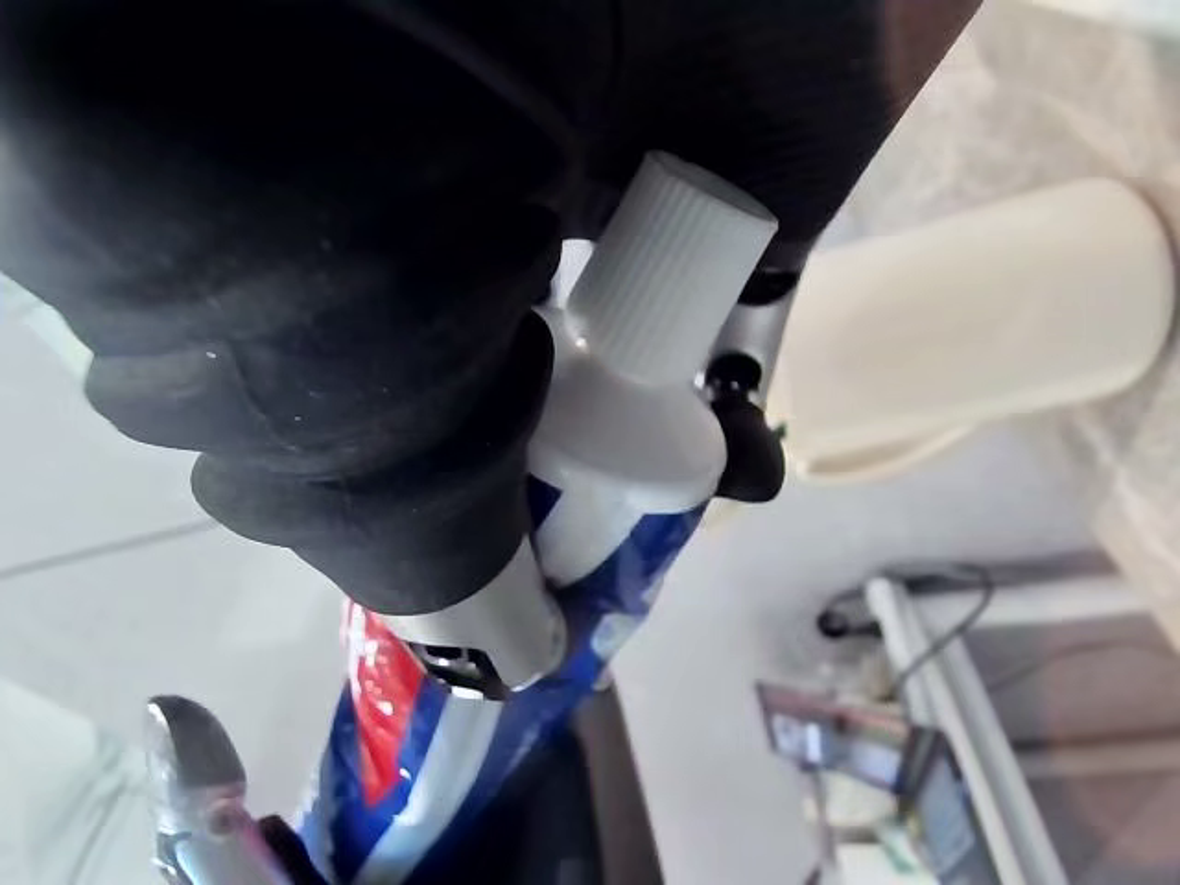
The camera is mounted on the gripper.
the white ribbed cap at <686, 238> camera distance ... 7.8 centimetres
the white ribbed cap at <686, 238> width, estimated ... 2.2 centimetres
